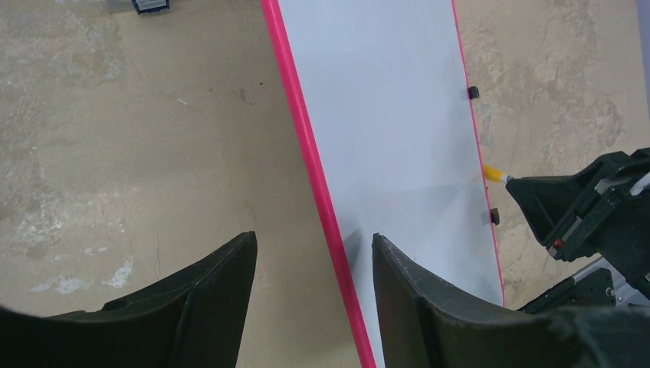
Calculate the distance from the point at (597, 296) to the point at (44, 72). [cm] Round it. About 73 cm
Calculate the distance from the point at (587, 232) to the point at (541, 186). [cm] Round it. About 7 cm
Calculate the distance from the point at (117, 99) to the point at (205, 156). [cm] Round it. About 8 cm
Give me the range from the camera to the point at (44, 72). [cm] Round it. About 25 cm
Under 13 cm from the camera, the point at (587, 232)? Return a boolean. False
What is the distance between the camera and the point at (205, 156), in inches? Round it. About 12 in
